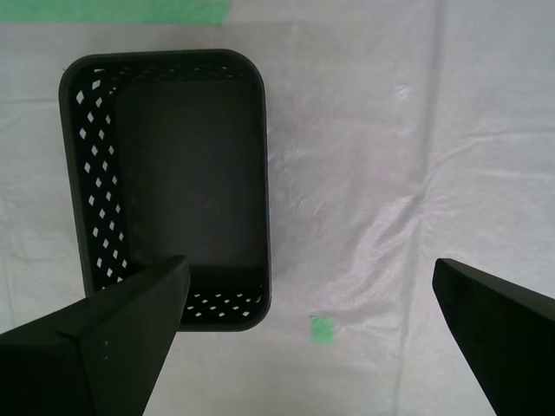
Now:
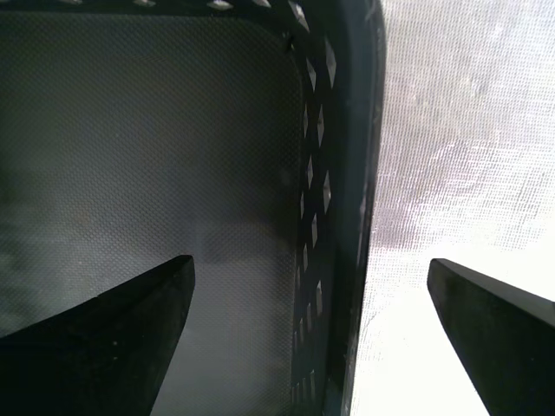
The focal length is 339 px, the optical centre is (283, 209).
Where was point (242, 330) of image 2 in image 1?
[242, 209]
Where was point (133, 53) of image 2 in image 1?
[199, 94]
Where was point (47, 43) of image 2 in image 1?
[169, 92]
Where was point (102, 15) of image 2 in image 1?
[189, 81]
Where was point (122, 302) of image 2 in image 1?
on the gripper
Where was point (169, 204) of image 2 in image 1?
[211, 151]
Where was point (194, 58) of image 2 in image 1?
[221, 94]
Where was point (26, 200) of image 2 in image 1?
[155, 152]
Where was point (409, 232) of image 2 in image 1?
[311, 160]
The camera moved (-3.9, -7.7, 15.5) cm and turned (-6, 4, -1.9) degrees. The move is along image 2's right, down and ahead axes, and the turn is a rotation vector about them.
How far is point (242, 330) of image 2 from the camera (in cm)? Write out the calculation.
Same point in image 1: (242, 209)
Lens distortion: small
Without the rotation = (242, 209) rotated by (6, -4, 1.9) degrees = (218, 171)
Parallax in y = 171 - 330 = -159 px
Pixels from centre = 171 - 209 = -38 px
Depth = (focal length · move down - pixels from centre · move ahead) / parallax = (339 · (-7.7) - (-38) · 15.5) / (-159) = (-2610.3 - (-589)) / (-159) = -2021.3 / (-159) = 12.7 cm
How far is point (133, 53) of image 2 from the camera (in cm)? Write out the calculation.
Same point in image 1: (199, 94)
Lens distortion: small
Without the rotation = (199, 94) rotated by (6, -4, 1.9) degrees = (174, 47)
Parallax in x = 174 - 133 = 41 px
Pixels from centre = 174 - 283 = -109 px
Depth = (focal length · move right - pixels from centre · move ahead) / parallax = (339 · (-3.9) - (-109) · 15.5) / 41 = (-1322.1 - (-1689.5)) / 41 = 367.4 / 41 = 9.0 cm
